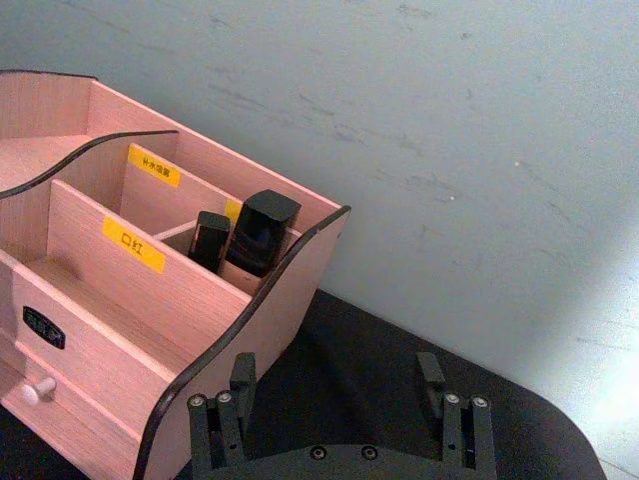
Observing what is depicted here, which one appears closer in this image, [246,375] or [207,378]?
[246,375]

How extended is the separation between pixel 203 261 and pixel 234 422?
13.5cm

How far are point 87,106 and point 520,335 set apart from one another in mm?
484

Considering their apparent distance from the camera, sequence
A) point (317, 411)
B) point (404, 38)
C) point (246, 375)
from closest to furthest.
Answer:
point (246, 375) < point (317, 411) < point (404, 38)

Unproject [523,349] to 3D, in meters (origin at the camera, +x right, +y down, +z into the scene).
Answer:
(0.215, 0.114, 0.406)

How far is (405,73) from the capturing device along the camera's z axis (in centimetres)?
35.2

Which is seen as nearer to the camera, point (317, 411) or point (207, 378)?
point (207, 378)

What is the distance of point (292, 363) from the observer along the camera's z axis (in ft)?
1.086

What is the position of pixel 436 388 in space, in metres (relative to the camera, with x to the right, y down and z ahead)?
(0.045, 0.055, 0.146)

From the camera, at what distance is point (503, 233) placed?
0.375 metres

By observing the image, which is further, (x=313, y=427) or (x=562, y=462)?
(x=562, y=462)

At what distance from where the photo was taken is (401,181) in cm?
38.6

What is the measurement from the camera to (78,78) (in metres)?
0.348

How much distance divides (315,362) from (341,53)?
0.919 ft

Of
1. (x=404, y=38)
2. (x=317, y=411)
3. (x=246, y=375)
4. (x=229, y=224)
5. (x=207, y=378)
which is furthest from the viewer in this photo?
(x=404, y=38)

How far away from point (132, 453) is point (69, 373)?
5.5 cm

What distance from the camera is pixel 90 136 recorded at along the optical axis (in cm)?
38.1

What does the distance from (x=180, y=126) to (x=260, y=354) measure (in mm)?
206

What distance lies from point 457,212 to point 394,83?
0.443ft

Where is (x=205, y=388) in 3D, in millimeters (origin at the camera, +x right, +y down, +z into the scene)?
(-55, 72, 191)

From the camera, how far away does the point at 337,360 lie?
1.158 ft

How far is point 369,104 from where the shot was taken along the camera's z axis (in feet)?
1.213

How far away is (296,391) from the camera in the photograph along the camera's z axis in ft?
1.010
